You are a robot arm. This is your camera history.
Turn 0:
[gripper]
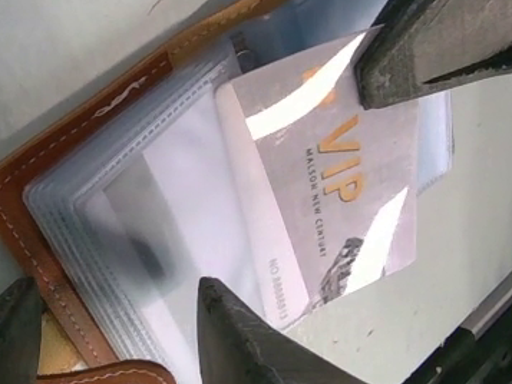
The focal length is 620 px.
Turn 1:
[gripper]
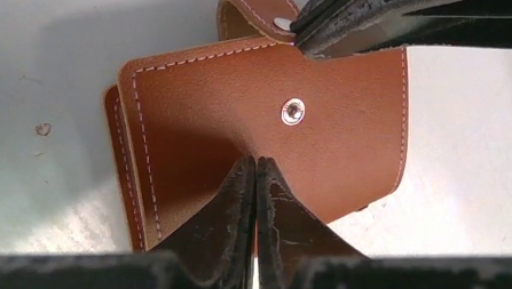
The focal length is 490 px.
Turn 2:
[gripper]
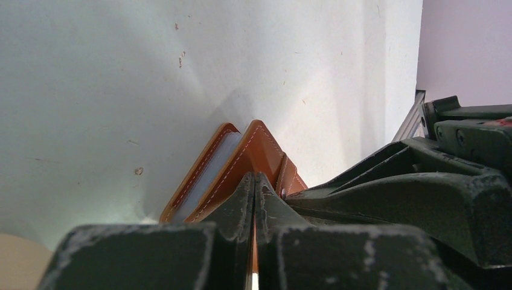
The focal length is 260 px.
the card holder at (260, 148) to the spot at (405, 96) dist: 43 centimeters
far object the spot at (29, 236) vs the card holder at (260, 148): the card holder at (260, 148)
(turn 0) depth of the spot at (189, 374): 17 centimeters
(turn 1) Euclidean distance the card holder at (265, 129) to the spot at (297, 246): 7 centimeters
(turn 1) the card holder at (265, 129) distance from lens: 15 centimeters
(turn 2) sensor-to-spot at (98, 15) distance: 10 centimeters
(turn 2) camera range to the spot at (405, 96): 47 centimeters
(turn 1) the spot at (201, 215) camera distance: 10 centimeters
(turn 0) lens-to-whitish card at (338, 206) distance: 18 centimeters
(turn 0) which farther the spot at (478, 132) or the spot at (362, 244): the spot at (478, 132)
